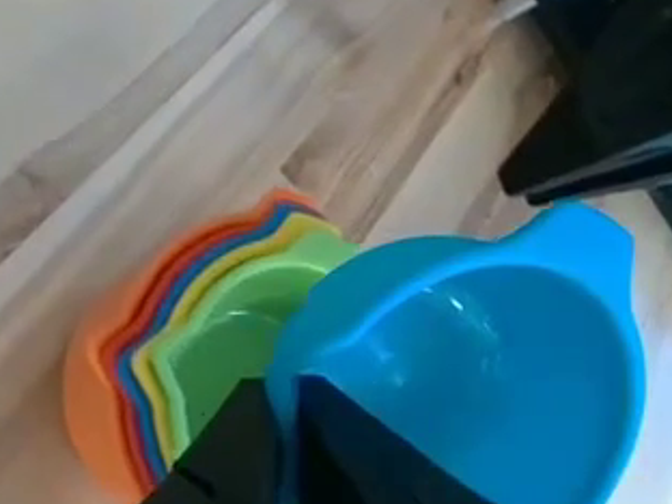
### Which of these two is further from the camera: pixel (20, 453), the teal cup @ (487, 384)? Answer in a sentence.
Comparing pixel (20, 453) with the teal cup @ (487, 384), the object at greater depth is pixel (20, 453).

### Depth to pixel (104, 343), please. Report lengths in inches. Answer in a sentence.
Pixel (104, 343) sits 5.8 inches from the camera.

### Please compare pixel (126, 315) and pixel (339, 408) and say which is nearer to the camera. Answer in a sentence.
In the depth comparison of pixel (126, 315) and pixel (339, 408), the closer one is pixel (339, 408).

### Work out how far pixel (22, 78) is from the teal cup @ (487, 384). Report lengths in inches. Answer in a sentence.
Pixel (22, 78) and the teal cup @ (487, 384) are 6.0 inches apart.

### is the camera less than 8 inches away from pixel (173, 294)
yep

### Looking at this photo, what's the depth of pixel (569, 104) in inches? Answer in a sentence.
In camera coordinates, pixel (569, 104) has a depth of 9.0 inches.

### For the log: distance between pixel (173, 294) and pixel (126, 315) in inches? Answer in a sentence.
A straight line from pixel (173, 294) to pixel (126, 315) would be 0.5 inches long.

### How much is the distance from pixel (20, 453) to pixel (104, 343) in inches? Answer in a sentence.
Measured point to point, pixel (20, 453) and pixel (104, 343) are 2.2 inches apart.

